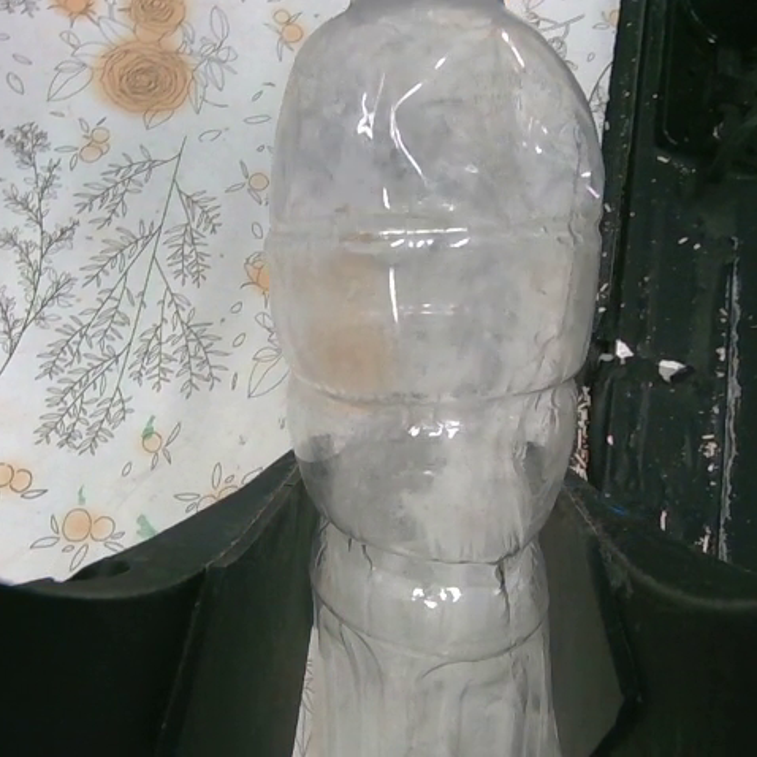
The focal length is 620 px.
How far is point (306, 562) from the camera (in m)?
0.124
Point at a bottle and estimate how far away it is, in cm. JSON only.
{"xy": [434, 243], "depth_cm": 9.0}
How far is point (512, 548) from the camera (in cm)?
10.1
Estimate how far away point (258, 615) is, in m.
0.095
